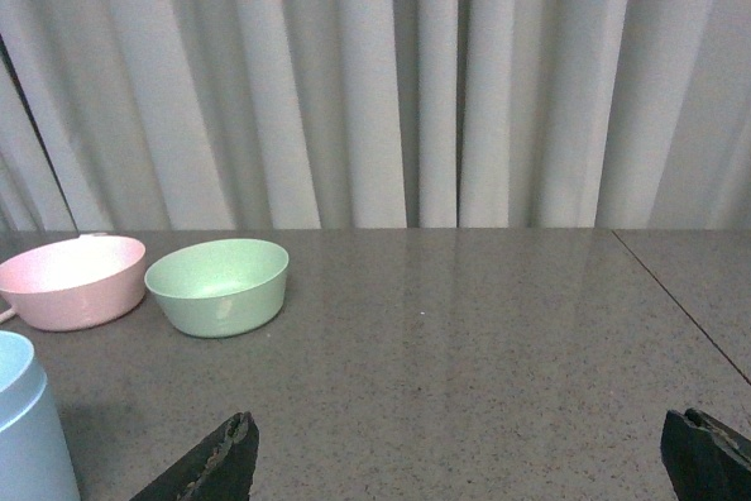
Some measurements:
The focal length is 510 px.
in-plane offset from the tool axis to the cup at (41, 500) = Left: 6.8 inches and down: 4.6 inches.
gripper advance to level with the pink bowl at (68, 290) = 10.7 inches.
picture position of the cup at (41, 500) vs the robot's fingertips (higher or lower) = Lower.
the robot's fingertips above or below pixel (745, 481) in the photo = Above.
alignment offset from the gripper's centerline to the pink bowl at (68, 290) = Left: 10.8 inches and down: 4.5 inches.
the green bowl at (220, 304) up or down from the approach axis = Down.
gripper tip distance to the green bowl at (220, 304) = 12.6 inches.
